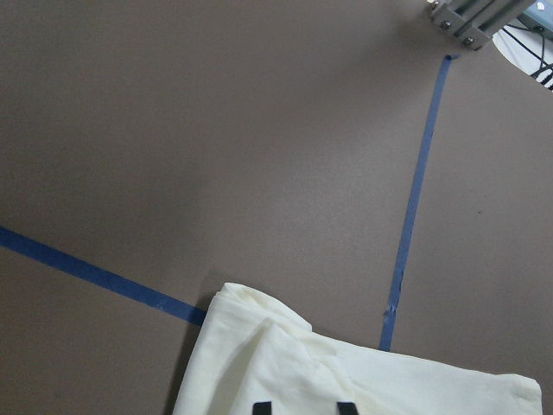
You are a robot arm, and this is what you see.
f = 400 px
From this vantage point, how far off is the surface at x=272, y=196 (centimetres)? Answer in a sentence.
Measured from the camera, the surface at x=272, y=196 is 30.7 centimetres away.
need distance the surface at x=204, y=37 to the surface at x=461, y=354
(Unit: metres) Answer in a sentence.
The distance of the surface at x=204, y=37 from the surface at x=461, y=354 is about 0.334 metres.
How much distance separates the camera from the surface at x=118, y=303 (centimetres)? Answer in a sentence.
Looking through the camera, the surface at x=118, y=303 is about 24.5 centimetres away.
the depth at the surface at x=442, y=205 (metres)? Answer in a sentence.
The camera is separated from the surface at x=442, y=205 by 0.372 metres.
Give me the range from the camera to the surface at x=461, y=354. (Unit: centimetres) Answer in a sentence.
The range from the camera to the surface at x=461, y=354 is 33.1 centimetres.
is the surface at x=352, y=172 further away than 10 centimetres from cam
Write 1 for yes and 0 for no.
1
